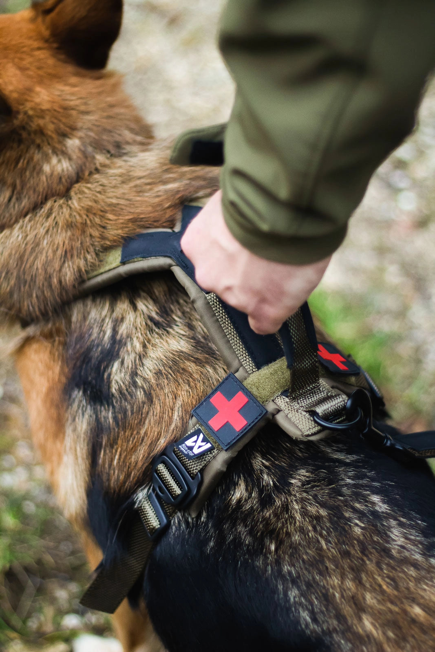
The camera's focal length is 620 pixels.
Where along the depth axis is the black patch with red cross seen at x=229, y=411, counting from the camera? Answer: 65.4 cm.
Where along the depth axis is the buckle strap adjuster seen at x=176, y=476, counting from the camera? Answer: 66.7 cm.
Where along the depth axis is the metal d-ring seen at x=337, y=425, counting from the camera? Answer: 63.5 cm.
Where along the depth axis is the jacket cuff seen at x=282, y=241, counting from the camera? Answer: 54.7 cm.
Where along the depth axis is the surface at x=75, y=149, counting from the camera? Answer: 81.6 cm.
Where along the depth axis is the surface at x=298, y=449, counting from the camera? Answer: 69.0 cm.
